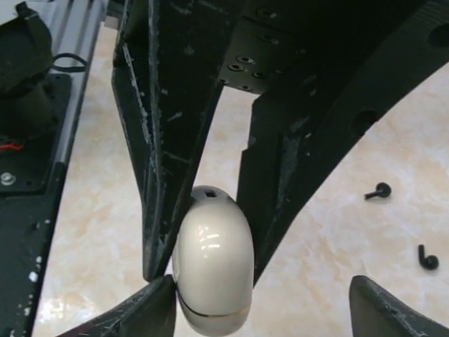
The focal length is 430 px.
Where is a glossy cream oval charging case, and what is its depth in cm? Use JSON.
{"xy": [215, 246], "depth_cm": 12.3}
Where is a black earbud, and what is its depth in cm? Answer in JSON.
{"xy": [429, 263], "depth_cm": 43.0}
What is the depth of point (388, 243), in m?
0.447
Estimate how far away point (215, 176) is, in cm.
48.1
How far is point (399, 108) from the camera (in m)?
0.577
